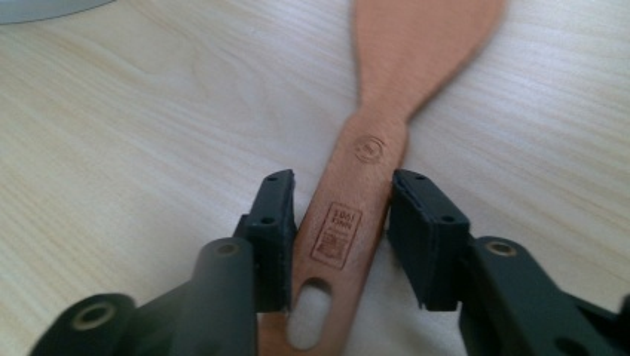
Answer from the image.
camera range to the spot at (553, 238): 10.9 cm
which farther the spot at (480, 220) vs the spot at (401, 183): The spot at (480, 220)
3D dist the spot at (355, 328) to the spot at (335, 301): 1.5 cm
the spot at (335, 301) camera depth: 8.9 cm
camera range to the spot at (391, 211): 9.0 cm
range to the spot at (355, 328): 9.7 cm
